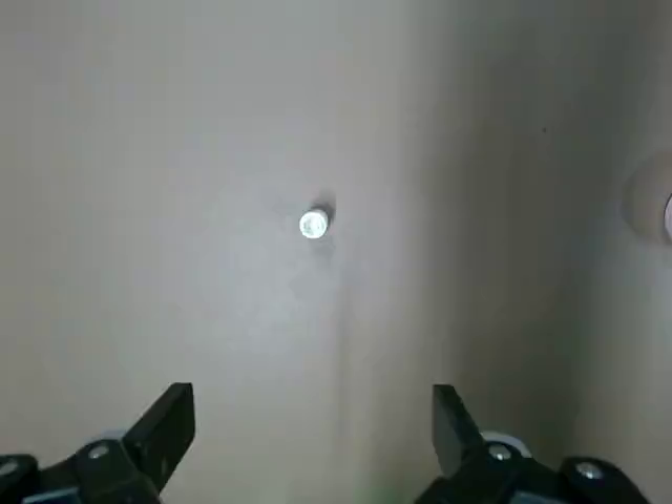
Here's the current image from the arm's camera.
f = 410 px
Of the two, the point at (197, 250) and the point at (436, 427), the farther is the point at (197, 250).
The vitamin box @ (312, 224) lies at roughly 510 millimeters from the camera.
The range from the camera to the point at (585, 397) is 592 millimeters.
The camera sees the point at (372, 391) at a depth of 609 millimeters.
Taking depth into account, the point at (180, 483) and the vitamin box @ (312, 224) are 500 millimeters apart.
The point at (180, 483) lies at roughly 668 millimeters from the camera.
The picture puts the point at (641, 226) at a depth of 533 millimeters.
The point at (333, 28) appears at a camera distance of 502 millimeters.
